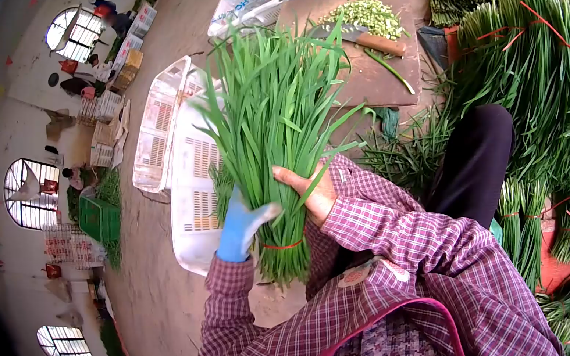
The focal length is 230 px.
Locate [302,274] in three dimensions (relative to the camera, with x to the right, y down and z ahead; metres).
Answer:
(0.031, 0.196, 0.426)

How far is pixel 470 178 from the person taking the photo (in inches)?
11.36

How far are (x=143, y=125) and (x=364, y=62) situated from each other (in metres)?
1.251

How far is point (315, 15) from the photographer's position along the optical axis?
19.85 inches

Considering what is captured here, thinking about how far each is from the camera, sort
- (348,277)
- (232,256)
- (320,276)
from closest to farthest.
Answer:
(348,277) < (232,256) < (320,276)

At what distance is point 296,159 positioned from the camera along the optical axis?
12.60 inches

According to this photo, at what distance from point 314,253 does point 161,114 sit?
4.005 ft

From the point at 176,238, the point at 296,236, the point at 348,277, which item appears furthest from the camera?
the point at 176,238

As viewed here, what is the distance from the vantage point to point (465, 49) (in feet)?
1.620

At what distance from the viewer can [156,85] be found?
3.711 feet

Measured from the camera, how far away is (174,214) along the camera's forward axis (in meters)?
0.821

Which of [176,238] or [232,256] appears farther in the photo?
[176,238]

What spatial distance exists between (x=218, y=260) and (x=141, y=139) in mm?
1135

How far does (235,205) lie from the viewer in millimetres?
350

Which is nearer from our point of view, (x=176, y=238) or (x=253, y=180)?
(x=253, y=180)

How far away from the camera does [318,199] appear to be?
0.307 meters

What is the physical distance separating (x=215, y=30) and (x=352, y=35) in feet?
2.351

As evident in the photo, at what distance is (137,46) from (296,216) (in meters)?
3.568

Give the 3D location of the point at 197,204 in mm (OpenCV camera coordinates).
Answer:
(-378, 119, 916)

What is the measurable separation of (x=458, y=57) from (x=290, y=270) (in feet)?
2.823

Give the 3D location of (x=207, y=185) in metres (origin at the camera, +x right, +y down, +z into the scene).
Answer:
(-0.347, 0.039, 0.966)

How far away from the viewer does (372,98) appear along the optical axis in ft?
1.317
